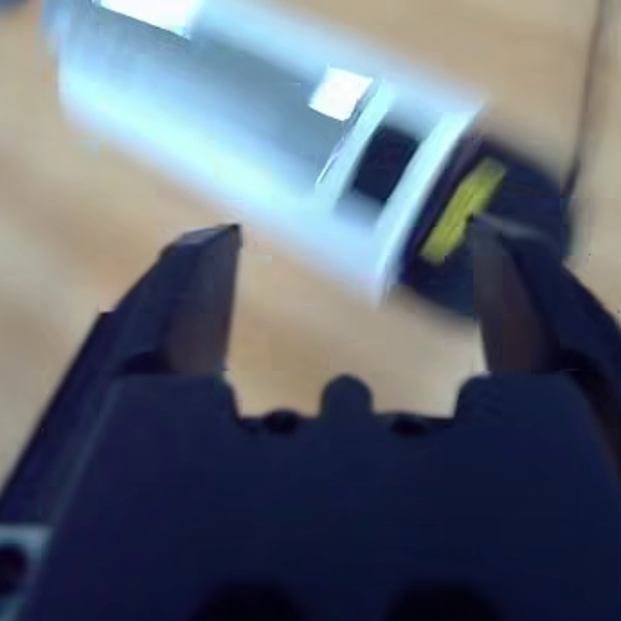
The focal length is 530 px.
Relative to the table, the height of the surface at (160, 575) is 16 inches.
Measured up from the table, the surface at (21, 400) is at 0 inches.
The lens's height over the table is 17 inches.
